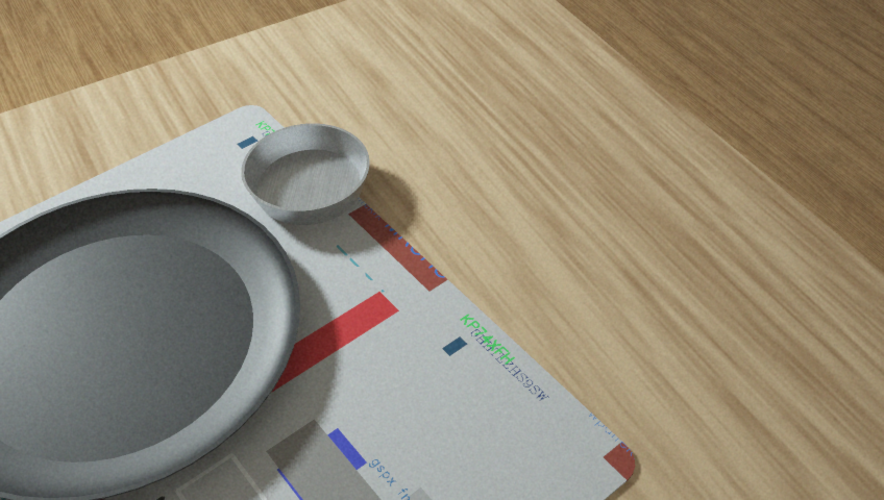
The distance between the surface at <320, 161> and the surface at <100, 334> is 186 millimetres.
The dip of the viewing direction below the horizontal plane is 48 deg.
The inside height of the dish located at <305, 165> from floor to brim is 17 millimetres.
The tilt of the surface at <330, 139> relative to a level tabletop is 72 deg.
